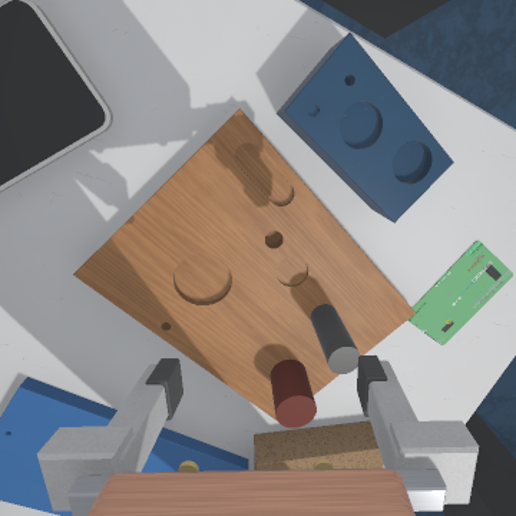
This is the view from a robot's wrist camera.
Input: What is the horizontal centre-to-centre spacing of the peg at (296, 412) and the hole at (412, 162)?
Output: 18.0cm.
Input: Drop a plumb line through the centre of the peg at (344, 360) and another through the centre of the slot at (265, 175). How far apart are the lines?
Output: 11.3cm.
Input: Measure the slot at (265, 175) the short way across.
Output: 1.7cm.
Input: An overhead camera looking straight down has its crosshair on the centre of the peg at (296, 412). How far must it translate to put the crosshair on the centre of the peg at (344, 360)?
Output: 5.8cm.
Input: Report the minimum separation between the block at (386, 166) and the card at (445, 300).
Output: 8.6cm.
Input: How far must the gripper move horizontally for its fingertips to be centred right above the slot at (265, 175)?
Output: 6.8cm.
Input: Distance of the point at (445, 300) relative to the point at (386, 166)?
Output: 14.6cm.
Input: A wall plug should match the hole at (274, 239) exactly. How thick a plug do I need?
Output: 1.3cm.
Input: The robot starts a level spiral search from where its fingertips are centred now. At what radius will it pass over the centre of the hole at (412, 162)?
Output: 12.0cm.
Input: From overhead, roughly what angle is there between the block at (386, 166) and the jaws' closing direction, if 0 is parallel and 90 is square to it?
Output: 44°.
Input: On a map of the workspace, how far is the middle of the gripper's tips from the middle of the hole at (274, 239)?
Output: 2.8cm.
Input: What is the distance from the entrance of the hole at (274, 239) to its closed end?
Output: 1.2cm.
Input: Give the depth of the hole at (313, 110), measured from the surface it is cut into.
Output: 0.3cm.
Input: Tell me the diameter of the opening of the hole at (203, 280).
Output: 3.9cm.
